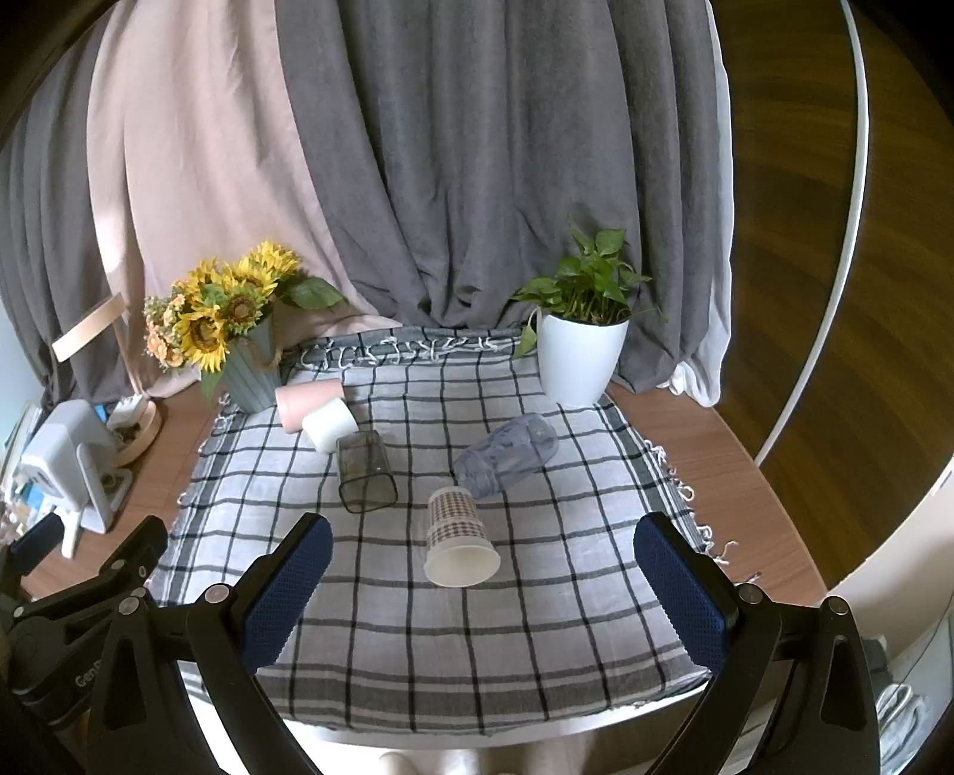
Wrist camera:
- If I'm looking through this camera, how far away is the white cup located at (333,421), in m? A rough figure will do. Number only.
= 0.47
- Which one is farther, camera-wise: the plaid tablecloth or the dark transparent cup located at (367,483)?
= dark transparent cup
